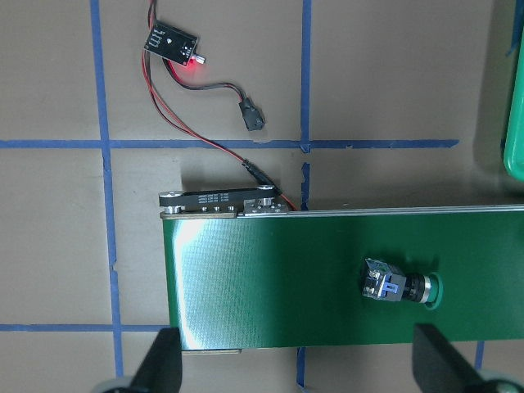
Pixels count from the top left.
[INFO] sideways move to the green button at (x=399, y=287): Right 12.5 cm
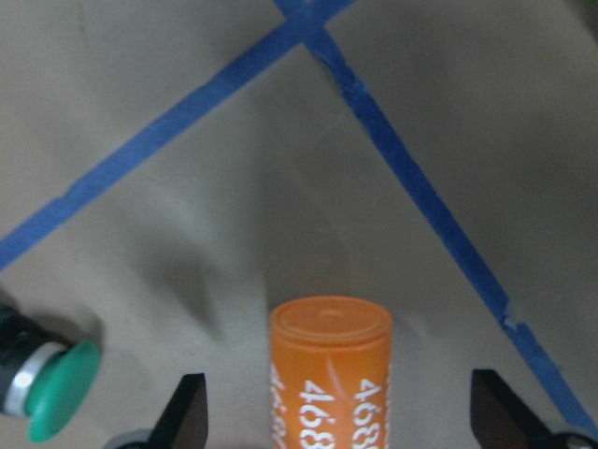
[INFO] sideways move to the green button at (x=50, y=389): Left 10.3 cm
